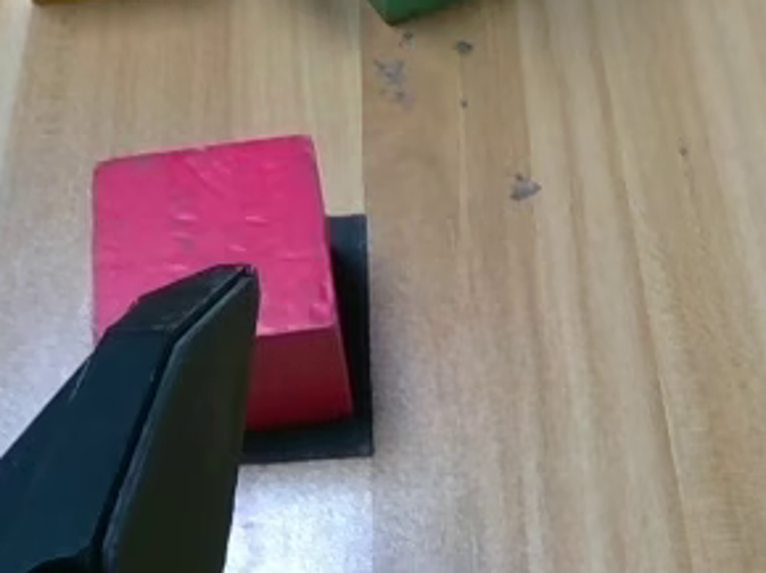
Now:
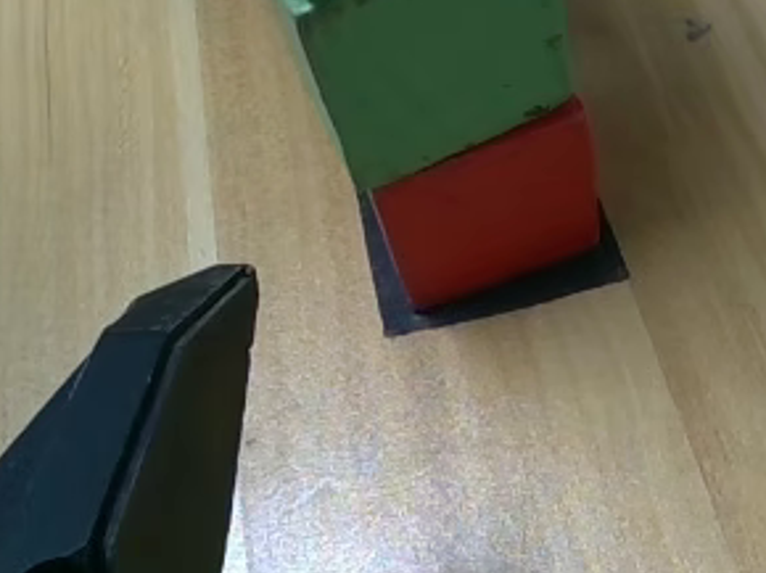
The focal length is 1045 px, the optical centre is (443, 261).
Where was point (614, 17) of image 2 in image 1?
[444, 147]
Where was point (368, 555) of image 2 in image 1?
out of view
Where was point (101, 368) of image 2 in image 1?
on the gripper
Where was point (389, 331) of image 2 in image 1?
hidden
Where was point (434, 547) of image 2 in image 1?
out of view
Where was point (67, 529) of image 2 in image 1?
on the gripper
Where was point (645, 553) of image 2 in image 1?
out of view
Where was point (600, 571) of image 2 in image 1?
out of view
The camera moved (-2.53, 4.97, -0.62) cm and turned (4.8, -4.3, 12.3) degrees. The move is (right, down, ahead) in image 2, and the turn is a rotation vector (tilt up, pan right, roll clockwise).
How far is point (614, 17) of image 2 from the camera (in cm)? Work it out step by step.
In image 1: (444, 147)
Lens distortion: small
With the camera's turn undone = (444, 147) rotated by (-4.8, 4.3, -12.3) degrees = (507, 228)
Parallax in y = 228 − 17 = 211 px
Pixels from centre = 228 − 261 = -33 px
Depth = (focal length × move down − pixels from centre × move ahead) / parallax = (1045 × 4.97 − (-33) × (-0.62)) / 211 = (5193.65 − 20.46) / 211 = 5173.19 / 211 = 24.5 cm
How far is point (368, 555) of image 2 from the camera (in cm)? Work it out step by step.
In image 1: out of view, so can't triangulate
Depth ≈ 17.7 cm
